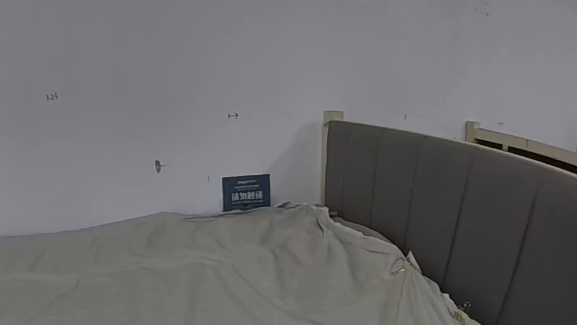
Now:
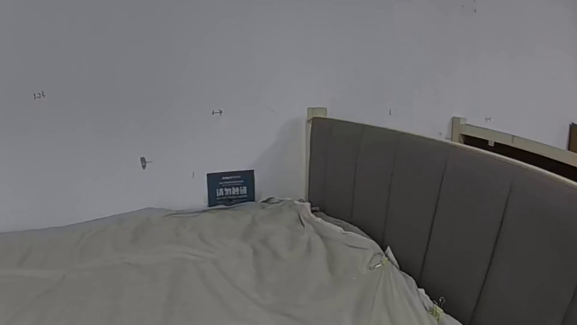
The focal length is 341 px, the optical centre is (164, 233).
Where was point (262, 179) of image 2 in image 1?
[277, 183]
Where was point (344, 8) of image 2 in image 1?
[359, 11]
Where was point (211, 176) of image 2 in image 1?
[226, 180]
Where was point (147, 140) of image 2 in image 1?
[162, 144]
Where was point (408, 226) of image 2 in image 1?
[431, 230]
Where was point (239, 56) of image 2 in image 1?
[255, 59]
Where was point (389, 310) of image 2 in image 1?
[415, 316]
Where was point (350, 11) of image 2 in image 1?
[365, 14]
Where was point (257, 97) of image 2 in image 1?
[273, 100]
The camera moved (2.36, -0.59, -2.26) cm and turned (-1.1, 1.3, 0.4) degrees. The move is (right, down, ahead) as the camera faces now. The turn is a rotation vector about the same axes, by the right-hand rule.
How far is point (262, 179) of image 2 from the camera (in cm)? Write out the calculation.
In image 1: (277, 183)
Lens distortion: small
Corrected for the turn = (277, 183) rotated by (1.1, -1.3, -0.4) degrees = (268, 176)
Disparity in x = 268 - 262 = 6 px, too small to triangulate
Depth by eye ≈ 122.1 cm
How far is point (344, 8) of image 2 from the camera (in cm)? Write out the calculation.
In image 1: (359, 11)
Lens distortion: too large to triangulate
Depth by eye ≈ 98.2 cm
